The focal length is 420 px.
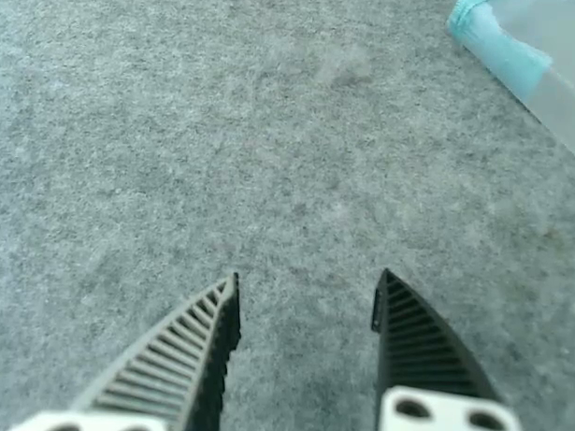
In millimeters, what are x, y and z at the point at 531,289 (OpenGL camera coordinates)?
(99, -30, -172)

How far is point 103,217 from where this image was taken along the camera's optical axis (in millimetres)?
193

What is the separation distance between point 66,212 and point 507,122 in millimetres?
218

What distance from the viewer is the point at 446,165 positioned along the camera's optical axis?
0.203 m

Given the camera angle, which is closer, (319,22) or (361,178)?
(361,178)

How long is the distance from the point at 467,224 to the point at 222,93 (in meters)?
0.141

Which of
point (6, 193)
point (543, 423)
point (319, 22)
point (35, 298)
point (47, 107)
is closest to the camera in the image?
point (543, 423)

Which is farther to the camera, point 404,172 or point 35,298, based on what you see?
point 404,172

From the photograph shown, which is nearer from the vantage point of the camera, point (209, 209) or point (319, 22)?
point (209, 209)

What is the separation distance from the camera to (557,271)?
17.6 centimetres

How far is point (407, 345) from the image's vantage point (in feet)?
0.332

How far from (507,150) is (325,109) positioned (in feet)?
0.299

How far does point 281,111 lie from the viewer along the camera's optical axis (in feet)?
0.725

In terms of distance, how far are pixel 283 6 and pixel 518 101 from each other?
0.484 ft

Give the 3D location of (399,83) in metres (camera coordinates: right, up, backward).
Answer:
(0.061, 0.071, -0.229)

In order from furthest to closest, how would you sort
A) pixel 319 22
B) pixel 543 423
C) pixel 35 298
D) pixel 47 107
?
pixel 319 22
pixel 47 107
pixel 35 298
pixel 543 423

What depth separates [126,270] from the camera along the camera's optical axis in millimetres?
180

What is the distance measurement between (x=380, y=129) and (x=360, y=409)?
13.1 centimetres

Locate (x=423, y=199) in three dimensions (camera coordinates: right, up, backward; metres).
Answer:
(0.062, 0.007, -0.194)

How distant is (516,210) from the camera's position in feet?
0.623

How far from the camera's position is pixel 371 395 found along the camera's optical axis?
6.10 inches

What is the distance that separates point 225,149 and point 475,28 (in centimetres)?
15.1

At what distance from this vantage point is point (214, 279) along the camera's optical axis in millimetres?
177
